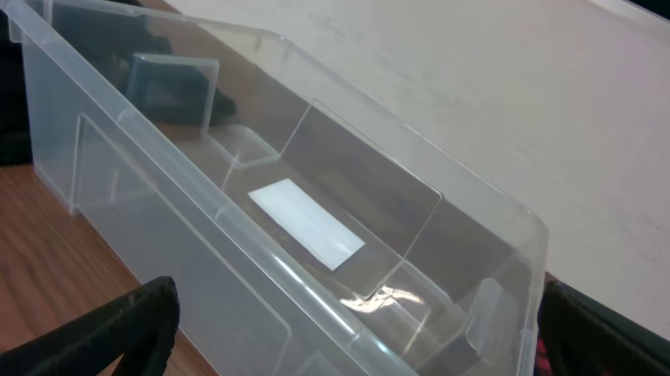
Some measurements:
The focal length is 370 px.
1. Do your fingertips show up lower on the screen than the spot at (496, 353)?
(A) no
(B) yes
A
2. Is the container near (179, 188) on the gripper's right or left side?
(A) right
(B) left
B
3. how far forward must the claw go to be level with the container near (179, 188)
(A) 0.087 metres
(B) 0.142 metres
A
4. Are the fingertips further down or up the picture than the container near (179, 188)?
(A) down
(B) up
A
